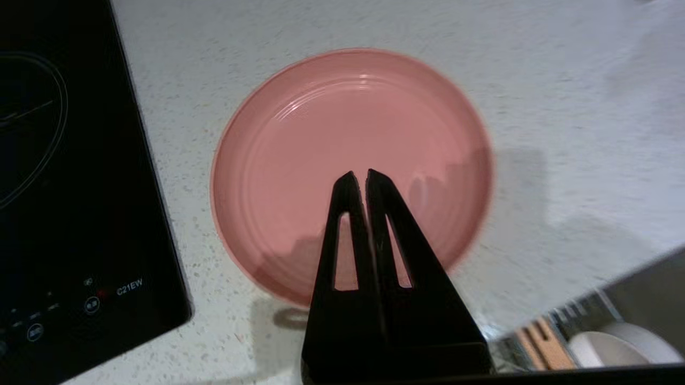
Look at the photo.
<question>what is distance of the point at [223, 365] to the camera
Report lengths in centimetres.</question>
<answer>23.9</answer>
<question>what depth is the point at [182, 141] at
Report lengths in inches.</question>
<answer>11.7</answer>
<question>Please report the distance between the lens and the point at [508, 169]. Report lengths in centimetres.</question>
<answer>24.8</answer>
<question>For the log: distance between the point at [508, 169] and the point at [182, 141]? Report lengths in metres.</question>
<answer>0.260</answer>
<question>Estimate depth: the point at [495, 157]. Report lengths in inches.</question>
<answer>9.9</answer>
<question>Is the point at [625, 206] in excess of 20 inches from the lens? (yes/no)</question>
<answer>No</answer>
